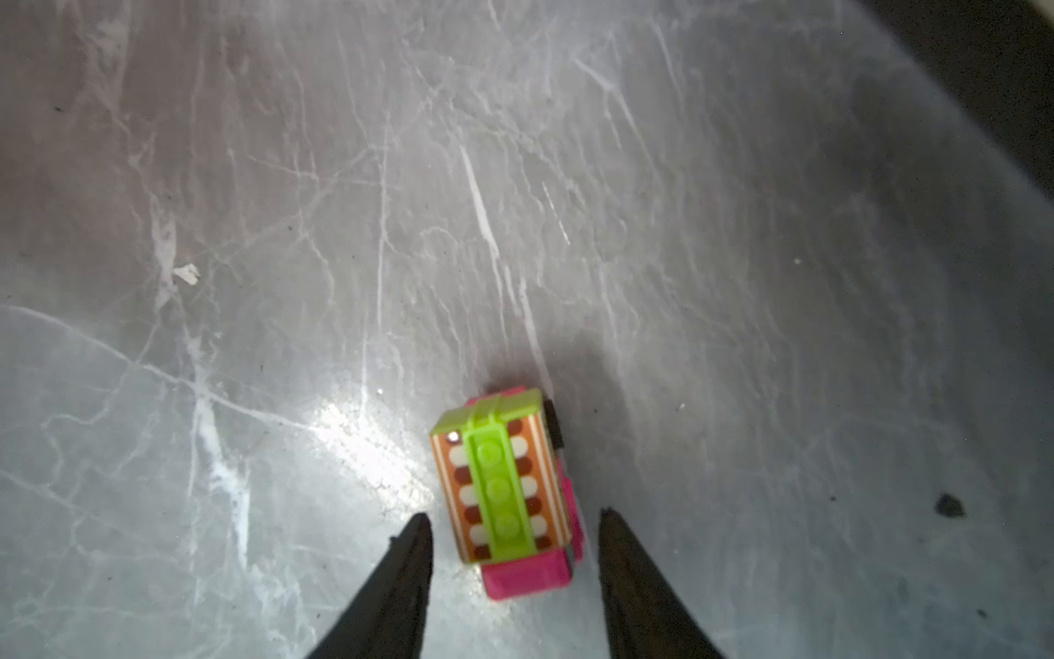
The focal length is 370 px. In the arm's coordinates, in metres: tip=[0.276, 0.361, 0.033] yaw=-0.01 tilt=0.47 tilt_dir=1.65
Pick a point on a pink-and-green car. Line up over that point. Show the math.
Pink-and-green car: pixel (508, 491)
Spot straight below the gripper: (510, 529)
Offset right in the image ≈ 0.000 m
Offset up in the image ≈ 0.013 m
Image right, in the arm's axes = (cos(yaw), sin(yaw)) = (cos(-0.01), sin(-0.01)) = (1.000, -0.010)
Image up, in the arm's axes = (-sin(yaw), cos(yaw)) = (0.010, 1.000)
Move = offset right · image right + offset up · image up = 0.000 · (1.000, -0.010) + 0.013 · (0.010, 1.000) = (0.000, 0.013) m
Goal = tip + move = (0.276, 0.361) + (0.000, 0.013) = (0.276, 0.374) m
Length of the move = √(0.000² + 0.013²) = 0.013 m
Lined up before moving (within 0.02 m)? 0.013 < 0.02, so yes
